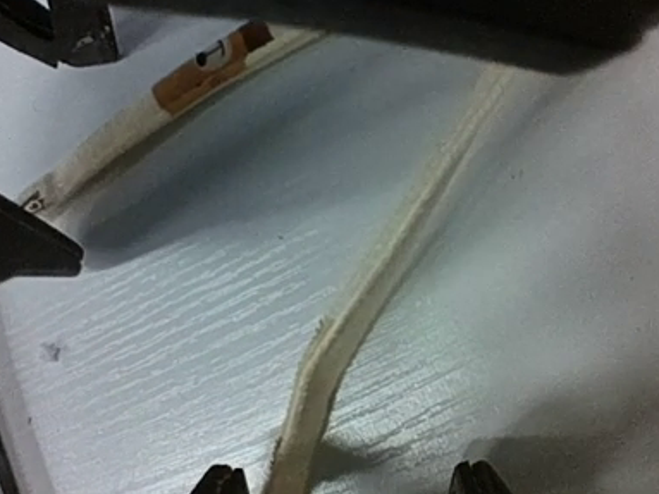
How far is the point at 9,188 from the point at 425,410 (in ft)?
0.372

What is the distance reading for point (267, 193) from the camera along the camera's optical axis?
0.385ft

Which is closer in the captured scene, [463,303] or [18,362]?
[463,303]

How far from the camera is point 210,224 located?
12.0cm

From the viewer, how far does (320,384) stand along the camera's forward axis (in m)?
0.110

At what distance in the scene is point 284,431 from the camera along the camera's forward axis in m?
0.110

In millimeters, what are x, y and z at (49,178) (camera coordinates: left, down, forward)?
(69, -16, 133)

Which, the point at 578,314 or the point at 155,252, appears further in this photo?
the point at 155,252

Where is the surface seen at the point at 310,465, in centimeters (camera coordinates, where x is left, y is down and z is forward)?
(0.4, 4.2, 10.8)

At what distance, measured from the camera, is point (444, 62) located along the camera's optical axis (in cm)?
11.1

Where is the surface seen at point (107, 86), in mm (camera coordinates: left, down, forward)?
(54, -38, 132)

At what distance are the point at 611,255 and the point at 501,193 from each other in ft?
0.077

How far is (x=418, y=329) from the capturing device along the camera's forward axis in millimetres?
106

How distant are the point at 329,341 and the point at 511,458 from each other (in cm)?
4.0

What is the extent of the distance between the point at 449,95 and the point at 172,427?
87 mm

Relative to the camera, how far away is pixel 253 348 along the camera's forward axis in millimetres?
114

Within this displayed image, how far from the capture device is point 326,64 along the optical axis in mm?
118

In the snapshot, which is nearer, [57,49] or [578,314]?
[578,314]

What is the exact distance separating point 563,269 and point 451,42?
0.240ft

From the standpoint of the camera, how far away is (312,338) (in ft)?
0.365
